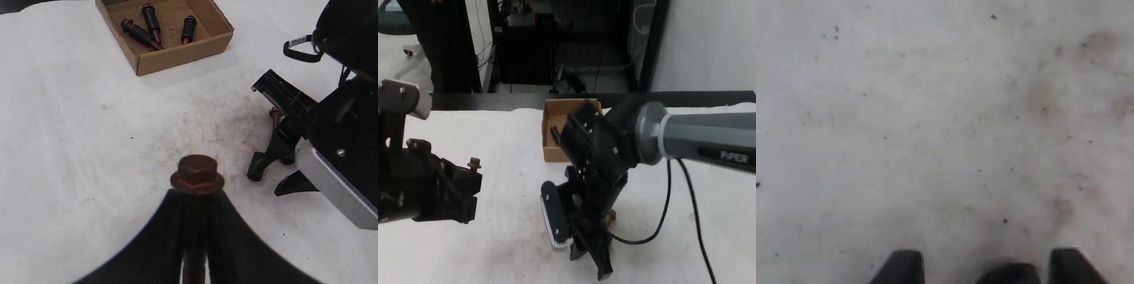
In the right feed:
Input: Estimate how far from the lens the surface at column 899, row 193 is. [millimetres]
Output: It's about 160 millimetres away.
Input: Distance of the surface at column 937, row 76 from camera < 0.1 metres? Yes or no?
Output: No.
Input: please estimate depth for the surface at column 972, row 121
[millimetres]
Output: 160 millimetres, roughly.
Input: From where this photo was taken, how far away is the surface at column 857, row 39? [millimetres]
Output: It's 156 millimetres away.
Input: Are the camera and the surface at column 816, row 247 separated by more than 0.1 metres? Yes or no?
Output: Yes.
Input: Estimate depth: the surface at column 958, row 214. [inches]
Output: Estimated at 6.4 inches.
